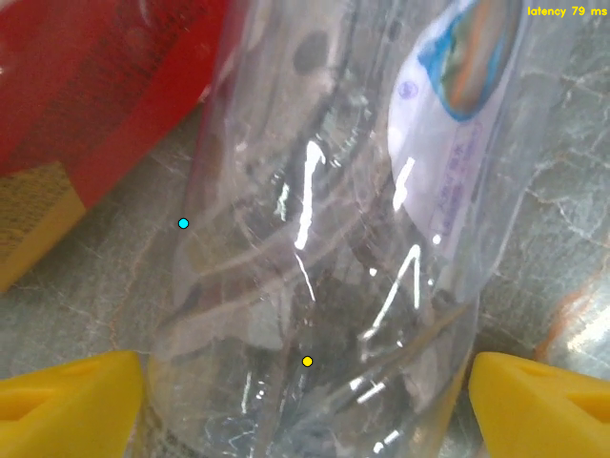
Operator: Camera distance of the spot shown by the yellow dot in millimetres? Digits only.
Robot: 99
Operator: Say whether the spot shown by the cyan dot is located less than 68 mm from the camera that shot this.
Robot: no
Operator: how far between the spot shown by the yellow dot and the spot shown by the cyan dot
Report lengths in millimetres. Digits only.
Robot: 53
